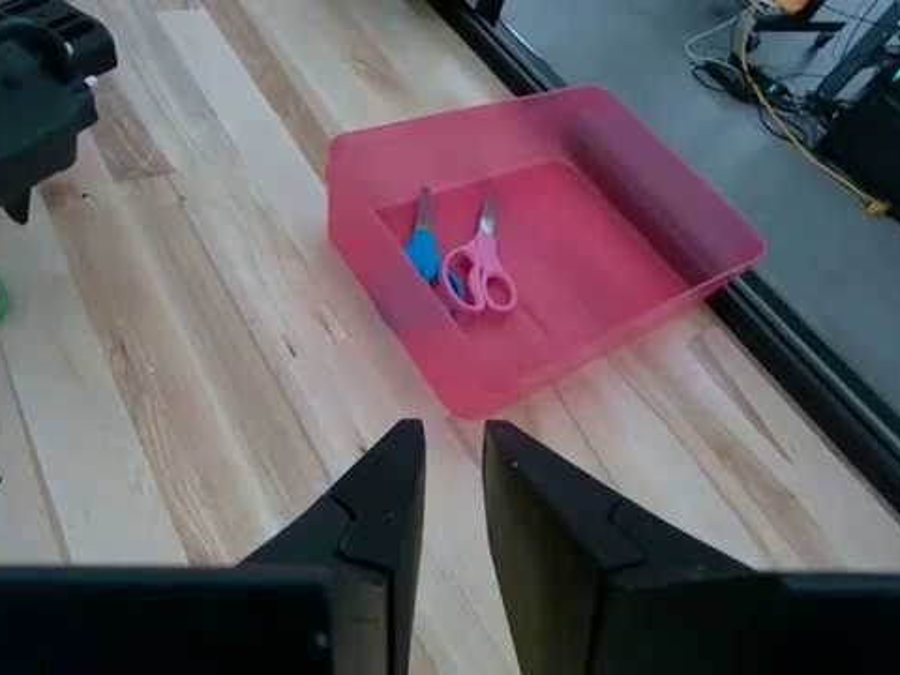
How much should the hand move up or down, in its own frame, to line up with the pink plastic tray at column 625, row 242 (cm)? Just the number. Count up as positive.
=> -4.1
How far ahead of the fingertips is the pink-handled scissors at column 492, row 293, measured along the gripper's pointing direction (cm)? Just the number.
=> 30.2
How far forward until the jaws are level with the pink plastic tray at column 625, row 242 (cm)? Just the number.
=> 38.3
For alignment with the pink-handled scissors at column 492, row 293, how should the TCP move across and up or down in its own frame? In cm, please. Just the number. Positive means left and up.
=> (-5.3, -5.9)
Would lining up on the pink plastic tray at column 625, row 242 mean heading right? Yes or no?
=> Yes.
